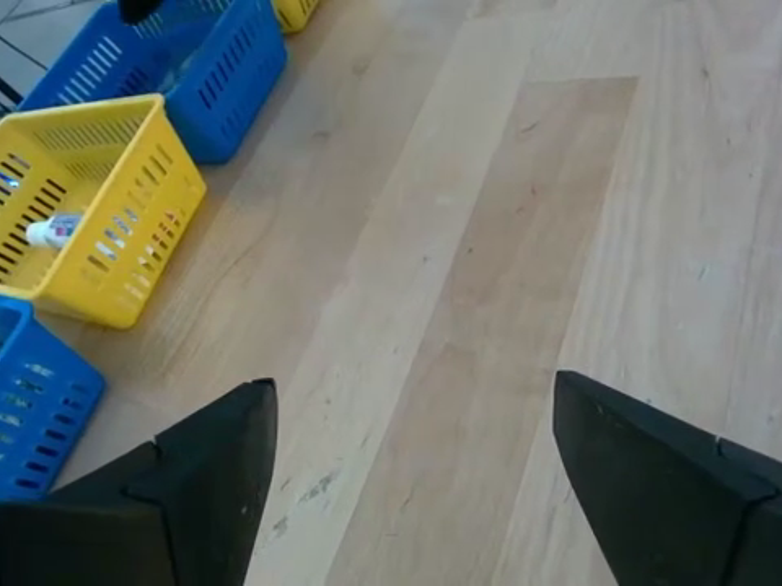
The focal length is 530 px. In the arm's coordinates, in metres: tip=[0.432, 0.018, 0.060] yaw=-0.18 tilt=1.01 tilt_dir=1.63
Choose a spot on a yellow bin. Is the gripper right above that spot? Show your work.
Yellow bin: at (88, 160)
Spot straight below the gripper: (477, 486)
Gap right in the picture: about -0.209 m
Gap up in the picture: about 0.213 m
Picture right, in the arm's axes = (cos(yaw), sin(yaw)) = (cos(-0.18), sin(-0.18)) = (0.984, -0.179)
Picture up, in the arm's axes = (-sin(yaw), cos(yaw)) = (0.179, 0.984)
Move = gap right * picture right + gap up * picture up = -0.209 * (0.984, -0.179) + 0.213 * (0.179, 0.984) = (-0.168, 0.247) m
Goal = tip + move = (0.432, 0.018) + (-0.168, 0.247) = (0.264, 0.265) m
Distance to move = sqrt((-0.168)^2 + 0.247^2) = 0.299 m
Lined up (within 0.02 m)? 0.299 >= 0.02, so no
